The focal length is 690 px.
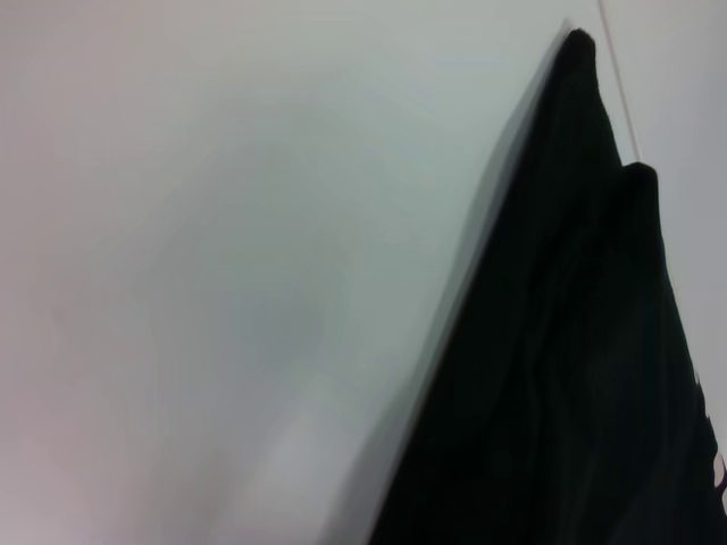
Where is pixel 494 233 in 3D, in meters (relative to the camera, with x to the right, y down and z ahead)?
(0.050, -0.016, 0.251)

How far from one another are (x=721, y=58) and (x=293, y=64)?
0.404m

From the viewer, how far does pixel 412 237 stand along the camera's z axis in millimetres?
215

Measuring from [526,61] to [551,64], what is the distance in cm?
2.2

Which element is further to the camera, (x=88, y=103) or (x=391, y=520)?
(x=391, y=520)

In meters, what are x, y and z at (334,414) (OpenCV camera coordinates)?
(-0.006, 0.038, 0.189)

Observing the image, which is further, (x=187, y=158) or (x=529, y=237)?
(x=529, y=237)

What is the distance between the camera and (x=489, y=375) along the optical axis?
233 mm

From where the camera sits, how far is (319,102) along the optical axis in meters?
0.182

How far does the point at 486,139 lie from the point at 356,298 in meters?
0.089

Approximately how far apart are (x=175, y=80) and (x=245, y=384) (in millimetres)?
71

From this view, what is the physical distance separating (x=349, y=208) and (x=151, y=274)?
0.211 ft

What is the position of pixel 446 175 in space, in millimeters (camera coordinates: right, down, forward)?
(30, -34, 228)

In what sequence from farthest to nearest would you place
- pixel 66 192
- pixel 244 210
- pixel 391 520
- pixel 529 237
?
pixel 529 237, pixel 391 520, pixel 244 210, pixel 66 192

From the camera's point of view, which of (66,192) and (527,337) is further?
(527,337)

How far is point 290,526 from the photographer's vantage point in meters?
0.178

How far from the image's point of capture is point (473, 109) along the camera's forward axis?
24.0 cm

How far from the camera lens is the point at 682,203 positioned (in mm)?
413

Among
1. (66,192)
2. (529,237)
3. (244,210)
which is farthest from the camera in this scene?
(529,237)

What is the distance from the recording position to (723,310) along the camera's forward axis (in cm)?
50.2

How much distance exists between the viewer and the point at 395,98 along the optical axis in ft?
0.677

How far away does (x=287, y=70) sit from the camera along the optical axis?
17.3cm

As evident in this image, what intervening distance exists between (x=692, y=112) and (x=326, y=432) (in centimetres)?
34.6
